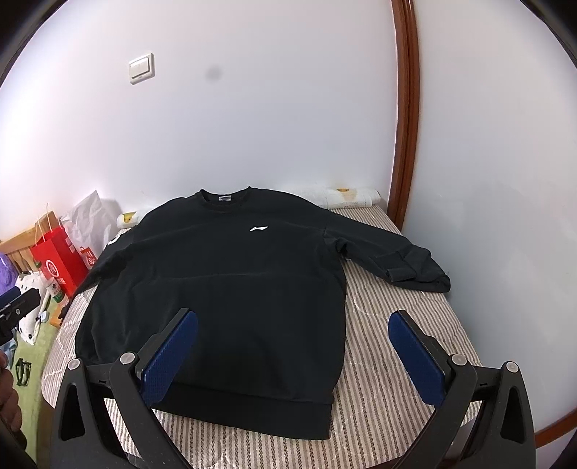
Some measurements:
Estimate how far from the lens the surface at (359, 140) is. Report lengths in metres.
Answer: 0.648
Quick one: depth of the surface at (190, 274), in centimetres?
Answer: 45.4
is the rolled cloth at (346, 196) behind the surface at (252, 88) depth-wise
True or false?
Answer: True.
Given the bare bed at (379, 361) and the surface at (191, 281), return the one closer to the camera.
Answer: bare bed at (379, 361)
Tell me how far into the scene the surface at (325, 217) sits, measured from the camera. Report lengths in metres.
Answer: 0.623
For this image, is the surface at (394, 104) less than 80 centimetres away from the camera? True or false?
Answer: True.
